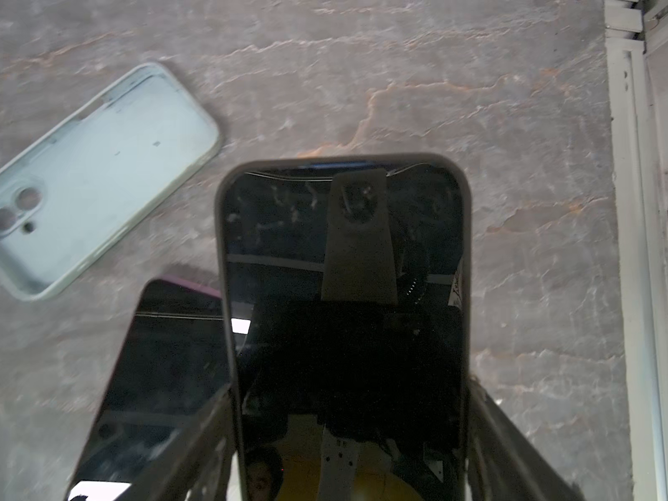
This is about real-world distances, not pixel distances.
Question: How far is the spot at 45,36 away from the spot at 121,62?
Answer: Close to 56 mm.

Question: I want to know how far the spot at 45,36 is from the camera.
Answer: 205 mm or so.

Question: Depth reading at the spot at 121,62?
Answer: The camera is 204 mm from the spot at 121,62.

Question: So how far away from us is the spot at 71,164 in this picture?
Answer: It's about 192 mm away.

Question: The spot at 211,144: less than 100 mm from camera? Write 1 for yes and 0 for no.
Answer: 0

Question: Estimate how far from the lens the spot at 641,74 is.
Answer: Roughly 238 mm from the viewpoint.

